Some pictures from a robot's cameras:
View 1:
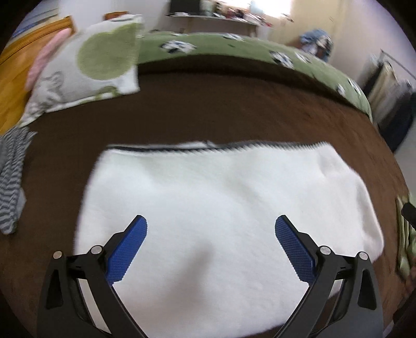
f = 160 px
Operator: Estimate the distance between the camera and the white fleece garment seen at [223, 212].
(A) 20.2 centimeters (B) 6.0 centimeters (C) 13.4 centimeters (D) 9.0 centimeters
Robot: A
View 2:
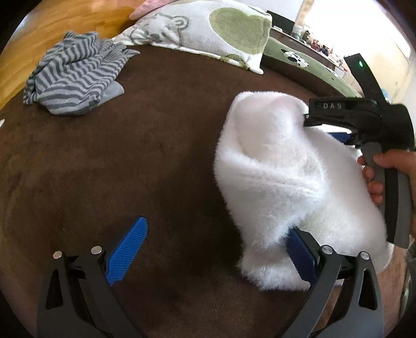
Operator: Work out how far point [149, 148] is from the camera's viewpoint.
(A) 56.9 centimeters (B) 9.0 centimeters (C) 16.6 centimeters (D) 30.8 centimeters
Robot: C
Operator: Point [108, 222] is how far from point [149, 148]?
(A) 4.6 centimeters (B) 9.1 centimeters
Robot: B
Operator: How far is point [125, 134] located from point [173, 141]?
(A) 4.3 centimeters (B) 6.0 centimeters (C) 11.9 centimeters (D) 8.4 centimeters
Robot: B
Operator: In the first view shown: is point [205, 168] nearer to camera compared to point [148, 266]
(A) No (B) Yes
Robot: A
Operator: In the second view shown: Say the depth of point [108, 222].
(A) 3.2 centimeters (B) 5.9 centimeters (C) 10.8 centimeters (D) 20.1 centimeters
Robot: C
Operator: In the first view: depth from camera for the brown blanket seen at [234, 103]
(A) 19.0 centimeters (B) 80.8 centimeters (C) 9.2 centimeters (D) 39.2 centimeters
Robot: D
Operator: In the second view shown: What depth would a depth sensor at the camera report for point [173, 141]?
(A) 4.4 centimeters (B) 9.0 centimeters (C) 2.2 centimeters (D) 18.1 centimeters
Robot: D
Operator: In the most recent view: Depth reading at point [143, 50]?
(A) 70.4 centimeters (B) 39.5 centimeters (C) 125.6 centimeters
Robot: B
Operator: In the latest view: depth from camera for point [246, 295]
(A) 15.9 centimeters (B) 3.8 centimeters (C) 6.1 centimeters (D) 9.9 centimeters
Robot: D
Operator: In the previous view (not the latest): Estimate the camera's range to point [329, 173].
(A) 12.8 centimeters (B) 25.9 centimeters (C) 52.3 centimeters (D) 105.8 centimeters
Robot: B
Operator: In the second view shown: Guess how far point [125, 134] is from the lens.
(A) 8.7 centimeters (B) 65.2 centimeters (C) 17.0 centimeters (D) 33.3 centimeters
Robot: C
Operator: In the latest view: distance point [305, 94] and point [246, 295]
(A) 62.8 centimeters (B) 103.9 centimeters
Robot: A
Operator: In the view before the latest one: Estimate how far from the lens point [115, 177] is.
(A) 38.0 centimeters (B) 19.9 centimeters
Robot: B
